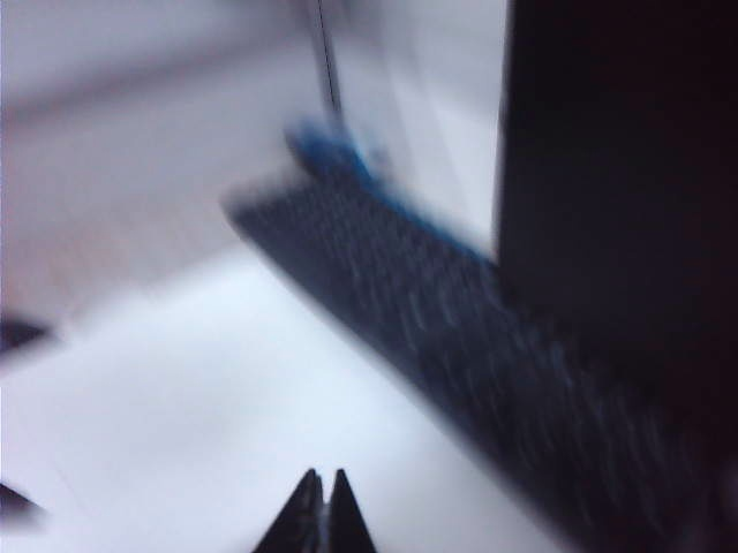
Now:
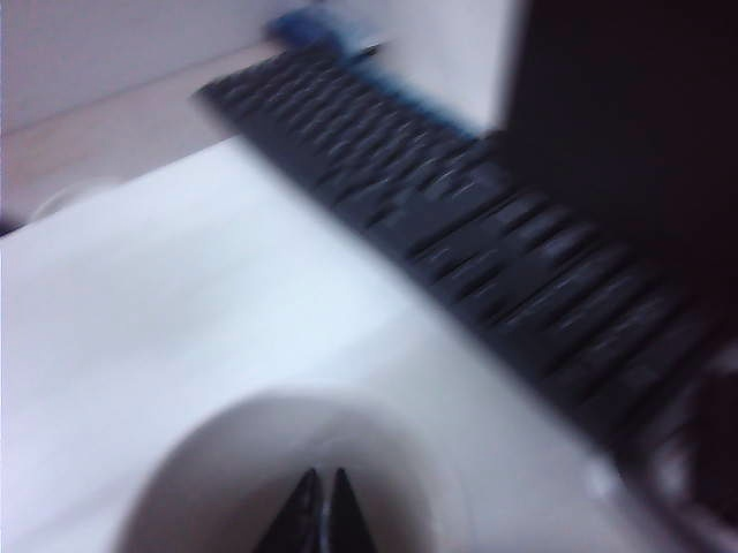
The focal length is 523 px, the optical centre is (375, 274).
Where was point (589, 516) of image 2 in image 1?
out of view
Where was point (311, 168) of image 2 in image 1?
[327, 284]
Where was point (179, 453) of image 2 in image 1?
out of view
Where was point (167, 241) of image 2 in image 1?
[187, 350]
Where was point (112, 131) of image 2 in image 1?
[143, 237]
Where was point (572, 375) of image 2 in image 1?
[578, 510]
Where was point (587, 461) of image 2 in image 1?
out of view
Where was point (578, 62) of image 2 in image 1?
[570, 221]
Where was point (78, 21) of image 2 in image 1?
[122, 138]
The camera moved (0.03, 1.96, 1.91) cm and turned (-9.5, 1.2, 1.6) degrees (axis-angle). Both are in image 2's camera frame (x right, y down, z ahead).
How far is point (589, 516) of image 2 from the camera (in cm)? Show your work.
Same point in image 1: out of view, so can't triangulate
Depth ≈ 23.9 cm
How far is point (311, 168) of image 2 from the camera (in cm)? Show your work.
Same point in image 1: (327, 284)
Lens distortion: small
Without the rotation = (327, 284) rotated by (9.5, -1.2, -1.6) degrees = (314, 198)
Parallax in y = 198 − 168 = 30 px
Pixels from centre = 198 − 274 = -76 px
Depth = (focal length × move down − pixels from centre × move ahead) ÷ parallax = (523 × 1.96 − (-76) × 1.91) ÷ 30 = (1025.08 − (-145.16)) ÷ 30 = 1170.24 ÷ 30 = 39.0 cm
